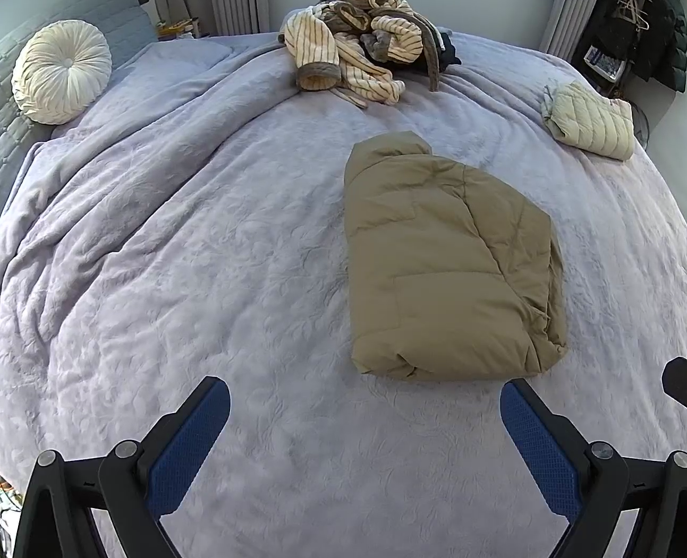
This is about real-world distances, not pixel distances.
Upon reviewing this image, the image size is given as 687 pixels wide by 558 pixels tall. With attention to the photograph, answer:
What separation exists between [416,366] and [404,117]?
1.938 ft

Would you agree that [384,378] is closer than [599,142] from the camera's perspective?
Yes

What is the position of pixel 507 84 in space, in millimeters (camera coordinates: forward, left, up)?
(777, -483, 596)

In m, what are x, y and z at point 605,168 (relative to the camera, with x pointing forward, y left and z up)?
(0.621, -0.678, 0.298)

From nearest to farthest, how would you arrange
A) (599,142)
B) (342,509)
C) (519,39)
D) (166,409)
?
(342,509) → (166,409) → (599,142) → (519,39)

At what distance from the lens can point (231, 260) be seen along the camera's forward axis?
497 mm

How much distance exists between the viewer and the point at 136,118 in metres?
0.64

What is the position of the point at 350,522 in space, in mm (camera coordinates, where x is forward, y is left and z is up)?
(295, -4, -273)

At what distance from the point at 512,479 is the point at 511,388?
32.9 cm

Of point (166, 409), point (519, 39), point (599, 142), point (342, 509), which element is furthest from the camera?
point (519, 39)

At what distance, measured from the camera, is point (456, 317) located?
1.044 feet

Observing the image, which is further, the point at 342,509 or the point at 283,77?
the point at 283,77

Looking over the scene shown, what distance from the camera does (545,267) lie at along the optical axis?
14.55 inches

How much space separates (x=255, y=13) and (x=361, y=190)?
1.63m

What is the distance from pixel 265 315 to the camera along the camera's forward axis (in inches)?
17.59

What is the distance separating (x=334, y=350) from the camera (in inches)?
16.22

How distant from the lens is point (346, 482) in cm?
32.4

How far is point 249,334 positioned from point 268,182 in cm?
29.6

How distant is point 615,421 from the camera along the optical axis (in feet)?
1.07

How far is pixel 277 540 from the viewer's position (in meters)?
0.28

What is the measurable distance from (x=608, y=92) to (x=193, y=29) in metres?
2.35

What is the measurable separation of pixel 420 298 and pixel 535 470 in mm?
259

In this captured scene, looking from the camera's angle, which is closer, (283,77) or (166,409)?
(166,409)
